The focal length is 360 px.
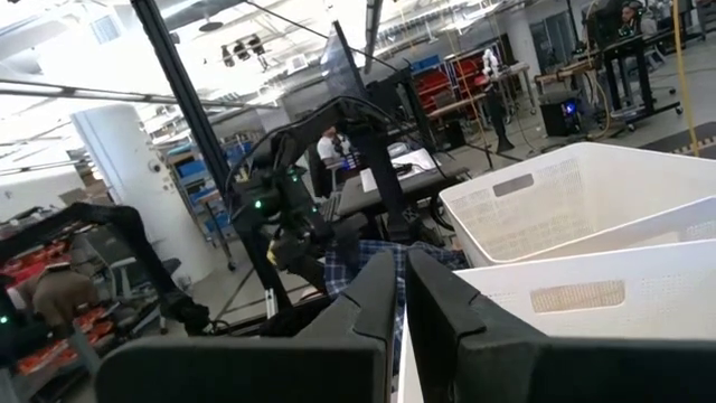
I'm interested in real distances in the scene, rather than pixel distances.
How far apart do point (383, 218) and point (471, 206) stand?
1.759 feet

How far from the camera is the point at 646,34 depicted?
3.840 meters

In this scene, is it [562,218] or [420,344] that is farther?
[562,218]

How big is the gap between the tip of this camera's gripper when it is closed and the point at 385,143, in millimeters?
676

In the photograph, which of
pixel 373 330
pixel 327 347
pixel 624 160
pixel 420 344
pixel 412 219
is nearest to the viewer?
pixel 327 347

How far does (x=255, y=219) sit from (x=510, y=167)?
513mm

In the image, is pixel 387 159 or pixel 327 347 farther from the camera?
pixel 387 159

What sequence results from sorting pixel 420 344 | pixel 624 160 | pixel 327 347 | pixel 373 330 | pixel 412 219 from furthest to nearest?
1. pixel 412 219
2. pixel 624 160
3. pixel 420 344
4. pixel 373 330
5. pixel 327 347

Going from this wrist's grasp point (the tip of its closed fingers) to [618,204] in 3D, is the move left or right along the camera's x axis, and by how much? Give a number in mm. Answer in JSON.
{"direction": "right", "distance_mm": 438}

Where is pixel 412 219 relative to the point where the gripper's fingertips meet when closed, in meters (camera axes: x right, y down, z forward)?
(0.106, 0.020, 0.724)

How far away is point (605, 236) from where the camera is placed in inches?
14.49

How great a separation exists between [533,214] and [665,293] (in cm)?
42.8

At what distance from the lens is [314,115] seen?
628 mm

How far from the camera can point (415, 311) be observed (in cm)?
8.6

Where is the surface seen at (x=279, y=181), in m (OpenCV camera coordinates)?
(-0.128, -0.033, 0.560)

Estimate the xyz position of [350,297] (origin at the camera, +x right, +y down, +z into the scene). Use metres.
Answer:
(-0.002, 0.019, 0.072)

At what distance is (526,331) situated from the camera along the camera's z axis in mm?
60

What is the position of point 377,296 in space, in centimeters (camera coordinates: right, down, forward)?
(0.3, 1.9, 7.3)

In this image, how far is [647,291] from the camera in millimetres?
327

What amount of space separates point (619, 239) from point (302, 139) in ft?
1.479

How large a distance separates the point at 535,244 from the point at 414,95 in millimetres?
941

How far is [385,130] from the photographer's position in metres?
0.755

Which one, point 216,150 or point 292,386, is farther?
point 216,150

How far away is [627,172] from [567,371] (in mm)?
695

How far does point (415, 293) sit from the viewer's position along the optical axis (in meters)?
0.086

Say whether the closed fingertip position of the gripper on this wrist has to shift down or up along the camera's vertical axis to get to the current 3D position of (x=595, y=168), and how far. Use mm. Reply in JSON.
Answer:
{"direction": "up", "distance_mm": 84}

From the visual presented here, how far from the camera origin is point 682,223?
1.184ft
